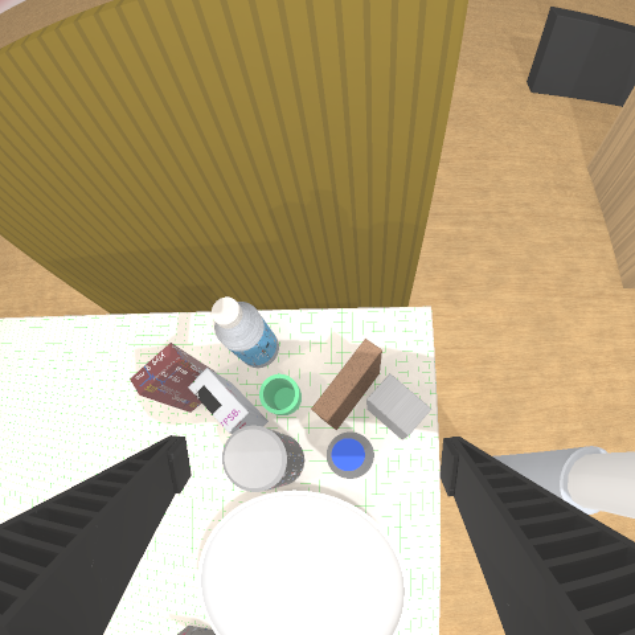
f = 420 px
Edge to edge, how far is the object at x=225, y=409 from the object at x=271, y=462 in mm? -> 10 millimetres
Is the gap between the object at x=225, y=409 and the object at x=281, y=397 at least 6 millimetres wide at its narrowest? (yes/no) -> yes
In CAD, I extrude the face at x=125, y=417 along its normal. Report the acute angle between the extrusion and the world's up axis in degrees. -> 0 degrees
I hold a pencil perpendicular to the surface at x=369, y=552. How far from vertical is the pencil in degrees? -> 23 degrees
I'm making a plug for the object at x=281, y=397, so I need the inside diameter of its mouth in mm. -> 38 millimetres
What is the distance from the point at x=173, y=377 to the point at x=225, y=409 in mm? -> 65 millimetres
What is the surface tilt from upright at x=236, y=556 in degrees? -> 70 degrees
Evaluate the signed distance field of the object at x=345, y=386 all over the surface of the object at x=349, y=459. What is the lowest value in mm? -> 14 millimetres
